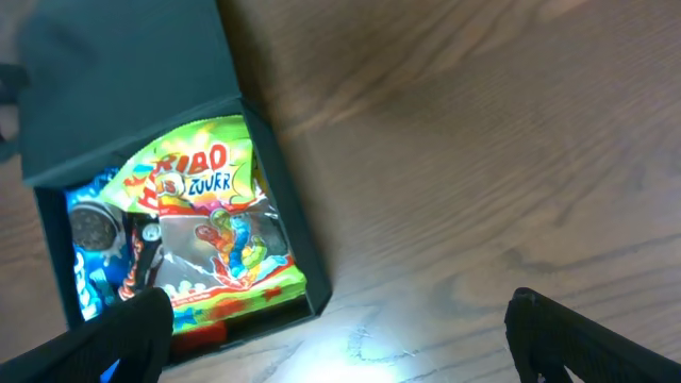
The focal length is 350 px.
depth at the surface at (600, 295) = 11.8 inches
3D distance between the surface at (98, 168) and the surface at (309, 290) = 8.8 inches
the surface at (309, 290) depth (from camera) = 10.3 inches
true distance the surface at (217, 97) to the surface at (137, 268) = 6.2 inches
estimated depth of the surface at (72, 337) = 2.6 inches
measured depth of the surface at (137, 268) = 11.2 inches
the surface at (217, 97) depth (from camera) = 11.2 inches
